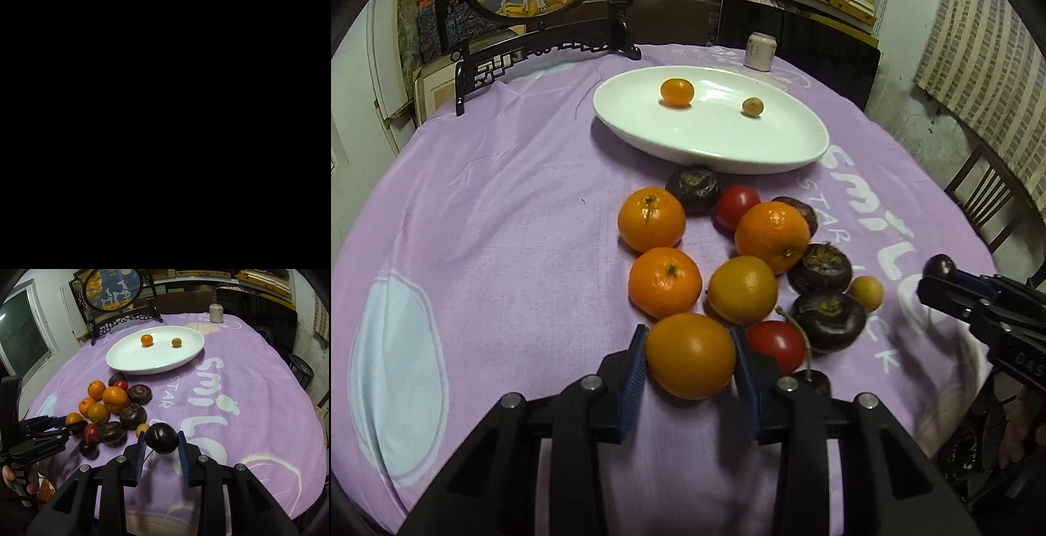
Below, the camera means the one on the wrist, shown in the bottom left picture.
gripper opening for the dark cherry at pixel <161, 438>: 0.032 metres
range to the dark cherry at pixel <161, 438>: 0.110 metres
